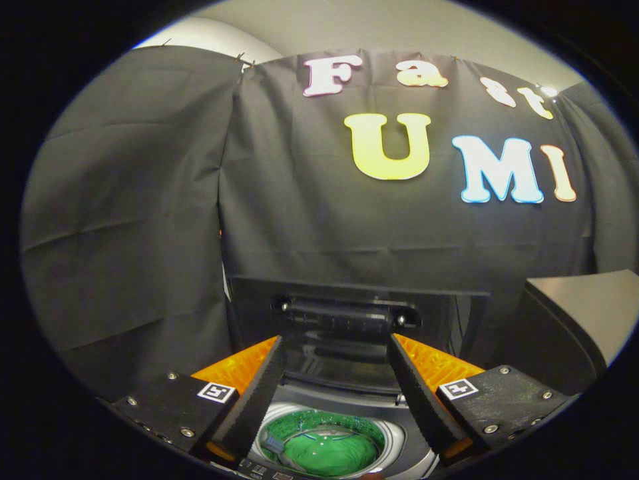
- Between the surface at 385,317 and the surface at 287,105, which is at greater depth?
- The surface at 287,105 is the more distant one.
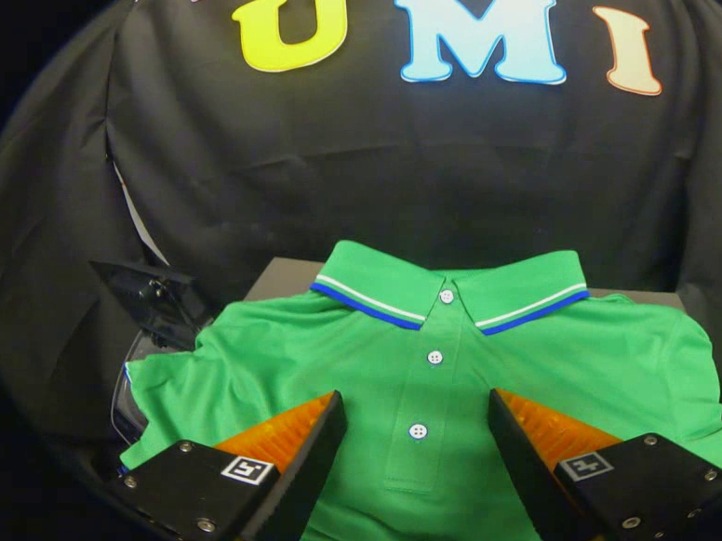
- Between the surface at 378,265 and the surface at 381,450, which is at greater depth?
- The surface at 378,265 is the more distant one.
